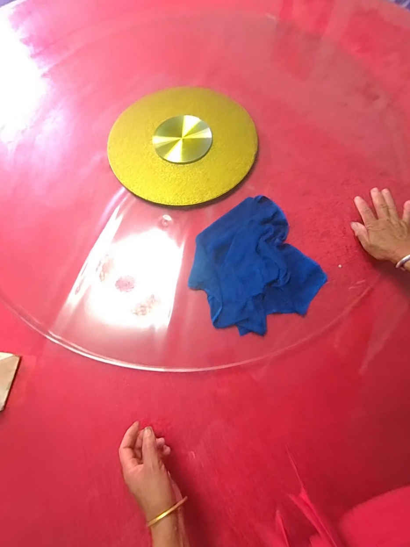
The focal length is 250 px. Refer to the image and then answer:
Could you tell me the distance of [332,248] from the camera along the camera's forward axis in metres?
0.552

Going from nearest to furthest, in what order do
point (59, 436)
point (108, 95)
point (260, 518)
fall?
1. point (260, 518)
2. point (59, 436)
3. point (108, 95)

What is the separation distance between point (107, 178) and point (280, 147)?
1.441 ft

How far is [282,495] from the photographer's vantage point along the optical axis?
0.419 metres

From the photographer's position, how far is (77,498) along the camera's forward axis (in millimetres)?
446

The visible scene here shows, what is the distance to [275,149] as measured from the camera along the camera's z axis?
0.633m

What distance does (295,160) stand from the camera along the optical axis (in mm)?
631

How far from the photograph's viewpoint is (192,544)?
0.405 meters

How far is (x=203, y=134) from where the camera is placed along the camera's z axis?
0.624 meters

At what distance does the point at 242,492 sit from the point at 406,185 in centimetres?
72.5

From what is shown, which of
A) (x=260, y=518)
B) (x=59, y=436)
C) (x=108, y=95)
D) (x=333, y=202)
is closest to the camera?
(x=260, y=518)

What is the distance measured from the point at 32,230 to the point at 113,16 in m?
0.996

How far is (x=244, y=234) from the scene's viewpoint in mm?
551

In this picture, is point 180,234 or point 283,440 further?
point 180,234

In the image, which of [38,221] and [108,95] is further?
[108,95]

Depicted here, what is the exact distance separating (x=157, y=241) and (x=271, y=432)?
444mm

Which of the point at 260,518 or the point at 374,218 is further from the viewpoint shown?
the point at 374,218

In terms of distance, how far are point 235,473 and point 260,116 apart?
0.821 meters

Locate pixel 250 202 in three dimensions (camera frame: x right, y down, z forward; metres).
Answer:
(0.103, -0.161, 0.575)

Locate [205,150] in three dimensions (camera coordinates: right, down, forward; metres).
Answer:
(0.002, -0.306, 0.630)

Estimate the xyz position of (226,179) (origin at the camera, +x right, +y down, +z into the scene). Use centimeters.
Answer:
(5.0, -22.1, 59.4)

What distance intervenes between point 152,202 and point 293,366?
1.541 ft

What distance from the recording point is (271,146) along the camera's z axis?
24.96 inches
